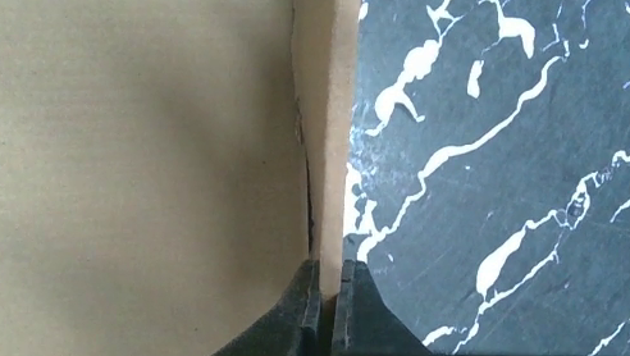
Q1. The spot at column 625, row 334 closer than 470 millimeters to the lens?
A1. yes

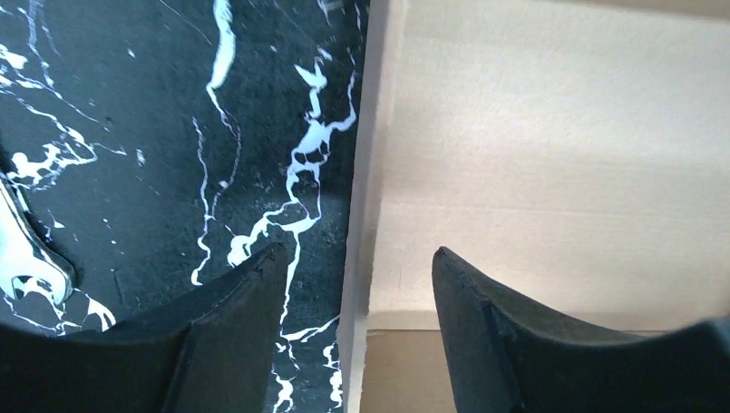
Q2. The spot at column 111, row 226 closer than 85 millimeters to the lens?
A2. no

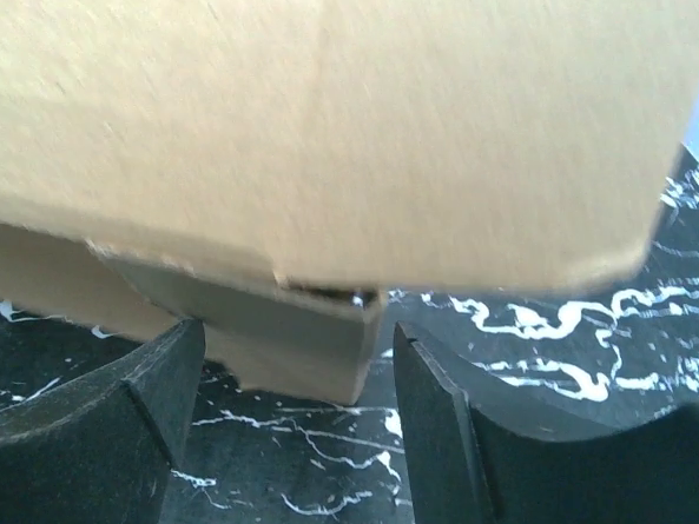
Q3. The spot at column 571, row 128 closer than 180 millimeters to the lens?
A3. yes

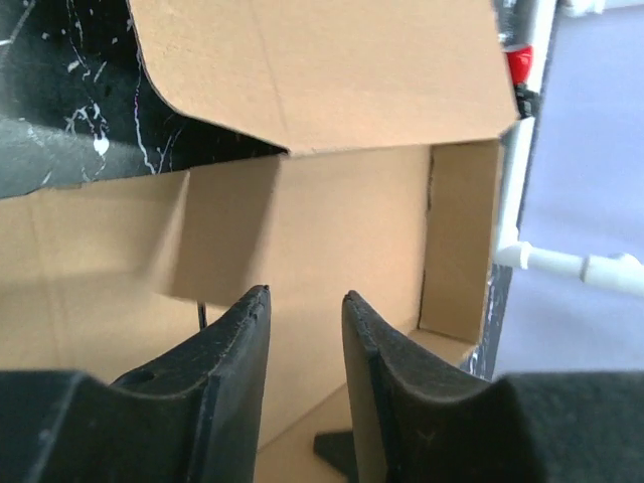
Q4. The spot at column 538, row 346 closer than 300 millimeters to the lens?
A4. no

